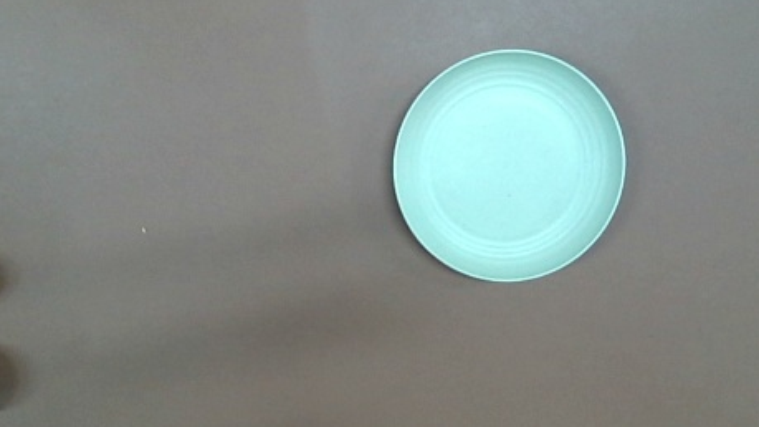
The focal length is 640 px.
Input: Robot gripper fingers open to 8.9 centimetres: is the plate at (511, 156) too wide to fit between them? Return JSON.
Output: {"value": true}
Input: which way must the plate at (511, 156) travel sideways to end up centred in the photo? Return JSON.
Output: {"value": "left"}
